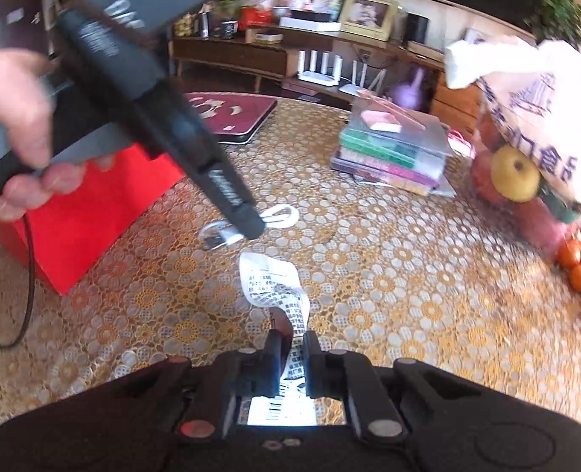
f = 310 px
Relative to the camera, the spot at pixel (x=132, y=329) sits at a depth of 0.22 meters.
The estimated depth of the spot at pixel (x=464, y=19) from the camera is 1.20 meters.
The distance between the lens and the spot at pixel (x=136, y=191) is 0.28 meters.
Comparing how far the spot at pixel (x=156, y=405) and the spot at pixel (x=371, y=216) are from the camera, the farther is the spot at pixel (x=371, y=216).
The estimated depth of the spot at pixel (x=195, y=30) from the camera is 1.91 meters.
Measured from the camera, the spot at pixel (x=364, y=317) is 0.24 meters away.
